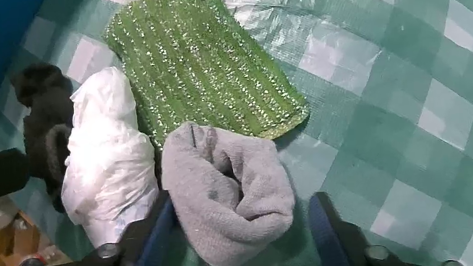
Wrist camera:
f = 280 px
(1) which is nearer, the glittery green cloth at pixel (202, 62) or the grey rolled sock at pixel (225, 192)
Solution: the grey rolled sock
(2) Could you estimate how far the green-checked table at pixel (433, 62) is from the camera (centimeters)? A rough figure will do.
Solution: 12cm
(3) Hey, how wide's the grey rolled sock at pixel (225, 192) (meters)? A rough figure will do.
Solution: 0.05m
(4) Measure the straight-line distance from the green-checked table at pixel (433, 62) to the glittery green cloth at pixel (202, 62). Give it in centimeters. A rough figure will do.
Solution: 12cm
